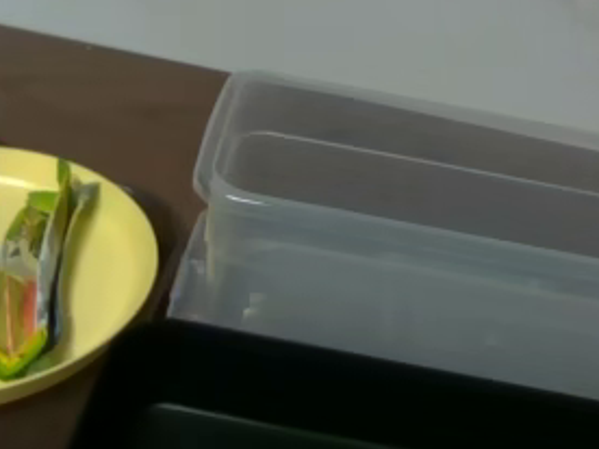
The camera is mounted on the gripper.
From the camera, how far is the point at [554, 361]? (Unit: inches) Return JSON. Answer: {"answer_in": 12.4}
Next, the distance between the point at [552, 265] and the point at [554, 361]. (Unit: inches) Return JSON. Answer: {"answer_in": 2.6}
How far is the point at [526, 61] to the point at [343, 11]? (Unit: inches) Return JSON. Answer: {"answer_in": 6.3}
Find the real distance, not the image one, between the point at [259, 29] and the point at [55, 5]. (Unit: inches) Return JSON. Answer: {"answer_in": 7.1}
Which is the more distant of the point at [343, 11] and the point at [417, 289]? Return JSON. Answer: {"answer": "point at [343, 11]"}
